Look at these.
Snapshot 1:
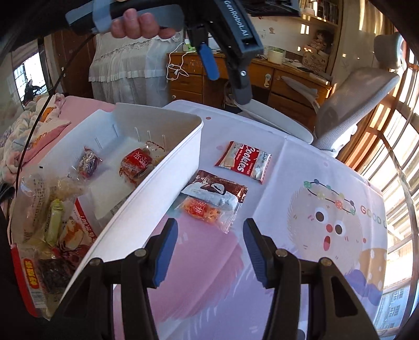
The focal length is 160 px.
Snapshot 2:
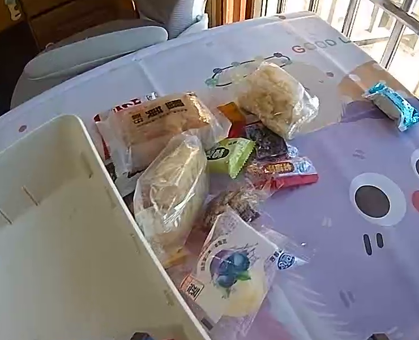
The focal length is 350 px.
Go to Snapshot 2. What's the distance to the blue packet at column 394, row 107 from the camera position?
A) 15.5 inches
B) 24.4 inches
A

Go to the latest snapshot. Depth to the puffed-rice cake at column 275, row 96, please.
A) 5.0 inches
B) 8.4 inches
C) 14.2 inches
C

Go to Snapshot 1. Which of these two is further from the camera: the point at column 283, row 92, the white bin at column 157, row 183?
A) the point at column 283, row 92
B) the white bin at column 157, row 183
A

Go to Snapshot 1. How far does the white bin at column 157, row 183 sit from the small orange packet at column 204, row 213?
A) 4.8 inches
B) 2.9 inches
B

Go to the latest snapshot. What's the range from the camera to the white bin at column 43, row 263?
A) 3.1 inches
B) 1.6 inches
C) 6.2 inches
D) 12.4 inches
D

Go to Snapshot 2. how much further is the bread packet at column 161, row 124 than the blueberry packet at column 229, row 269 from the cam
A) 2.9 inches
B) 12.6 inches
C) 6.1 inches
A

